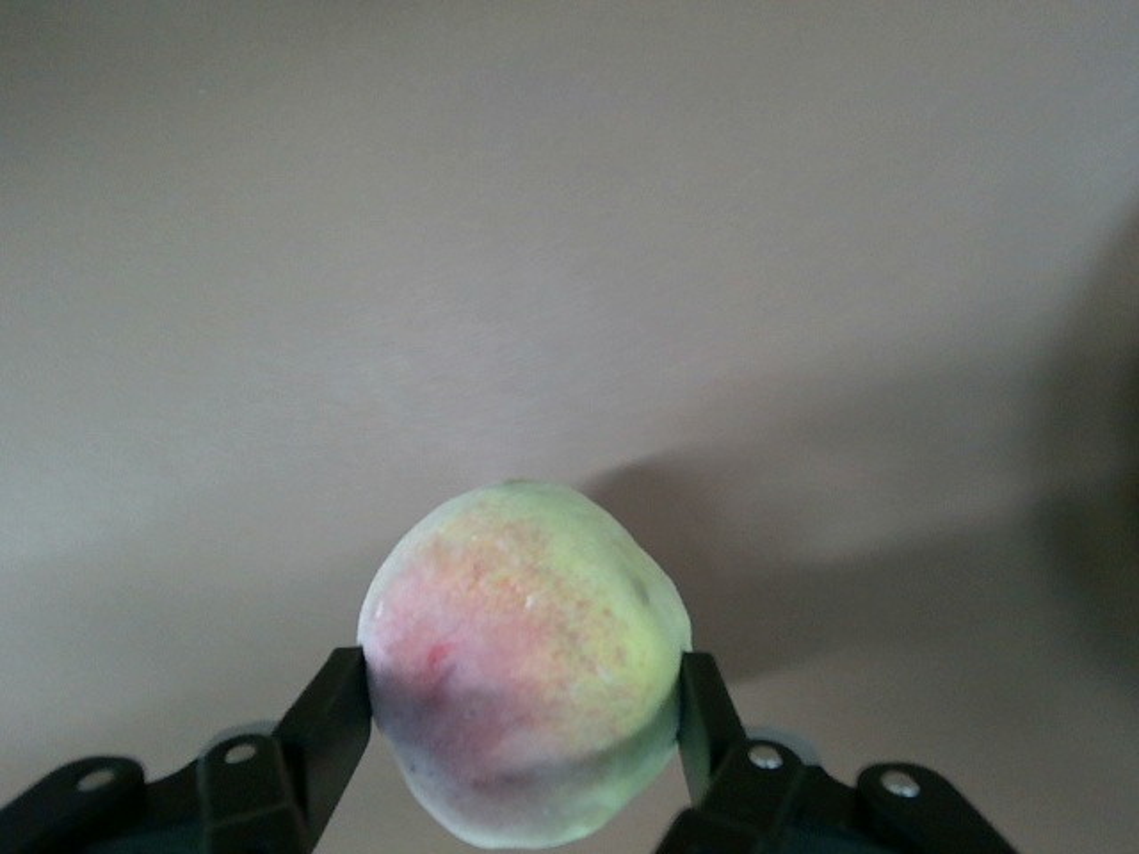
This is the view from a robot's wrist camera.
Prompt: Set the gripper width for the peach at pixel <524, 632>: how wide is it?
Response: approx. 6.8 centimeters

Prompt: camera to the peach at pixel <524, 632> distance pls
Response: approx. 13.1 centimeters

